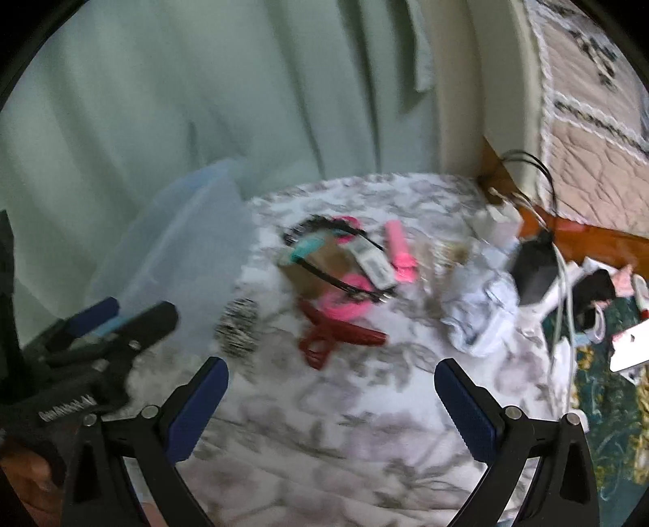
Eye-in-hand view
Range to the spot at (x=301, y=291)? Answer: ~307 mm.
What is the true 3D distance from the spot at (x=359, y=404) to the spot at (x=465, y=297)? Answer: ~146 mm.
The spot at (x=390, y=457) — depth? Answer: ~183 mm.
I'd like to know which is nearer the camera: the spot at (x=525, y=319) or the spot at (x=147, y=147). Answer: The spot at (x=525, y=319).
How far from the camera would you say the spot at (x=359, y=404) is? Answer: ~229 mm.
